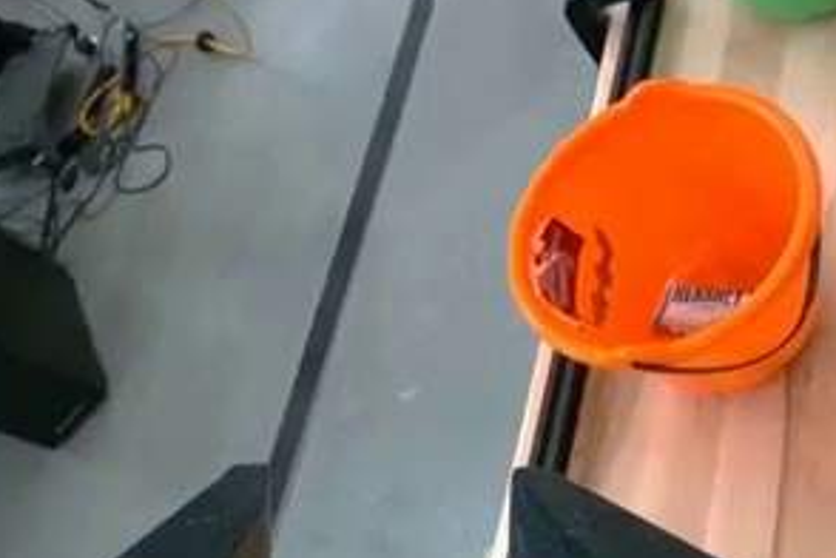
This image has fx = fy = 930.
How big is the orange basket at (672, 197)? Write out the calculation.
Real size ≈ 16.6 cm
Edge pixels: (523, 199), (818, 257)
Apparent size = √((818 - 523)² + (257 - 199)²) = 301 px
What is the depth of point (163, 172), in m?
2.764
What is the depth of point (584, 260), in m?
0.580
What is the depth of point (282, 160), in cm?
240.4
